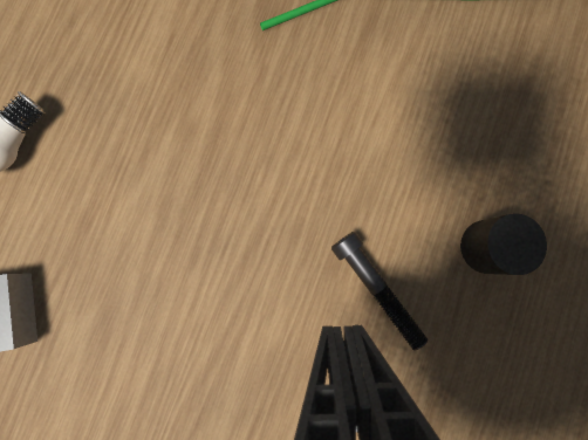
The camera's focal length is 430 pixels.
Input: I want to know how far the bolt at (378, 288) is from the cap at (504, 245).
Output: 2.0 inches.
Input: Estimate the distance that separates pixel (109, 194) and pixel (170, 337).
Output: 2.5 inches.
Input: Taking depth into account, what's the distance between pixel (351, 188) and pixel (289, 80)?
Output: 2.2 inches.
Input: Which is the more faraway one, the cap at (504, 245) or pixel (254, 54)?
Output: Pixel (254, 54).
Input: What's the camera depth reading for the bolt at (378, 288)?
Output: 6.8 inches.
